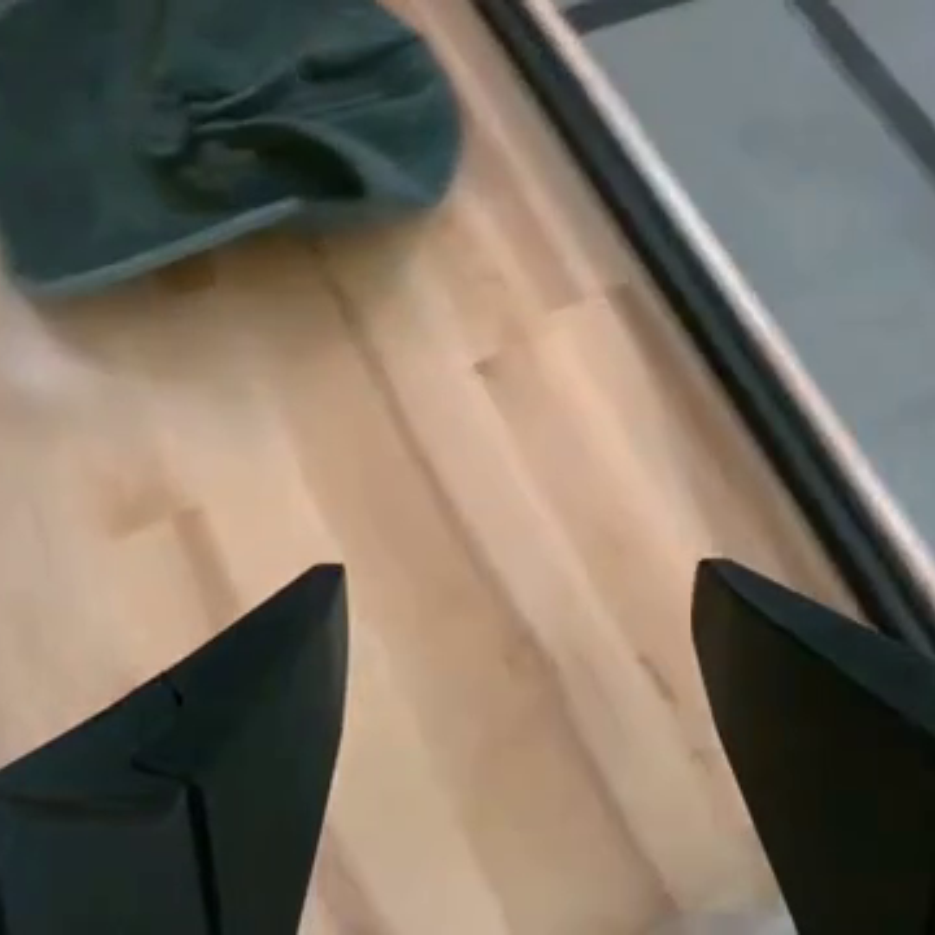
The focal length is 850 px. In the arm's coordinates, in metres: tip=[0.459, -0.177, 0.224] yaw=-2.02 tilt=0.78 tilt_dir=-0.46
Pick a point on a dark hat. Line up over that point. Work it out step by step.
Dark hat: pixel (183, 120)
Spot straight below the gripper: (475, 765)
Offset right in the image ≈ -0.140 m
Offset up in the image ≈ 0.286 m
Image right, in the arm's axes = (cos(yaw), sin(yaw)) = (cos(-2.02), sin(-2.02)) = (-0.434, -0.901)
Image up, in the arm's axes = (-sin(yaw), cos(yaw)) = (0.901, -0.434)
Move = offset right * image right + offset up * image up = -0.140 * (-0.434, -0.901) + 0.286 * (0.901, -0.434) = (0.318, 0.002) m
New position = tip + move = (0.459, -0.177) + (0.318, 0.002) = (0.777, -0.175) m
Length of the move = sqrt(0.318^2 + 0.002^2) = 0.318 m
Lined up before moving (within 0.02 m)? 0.318 >= 0.02, so no
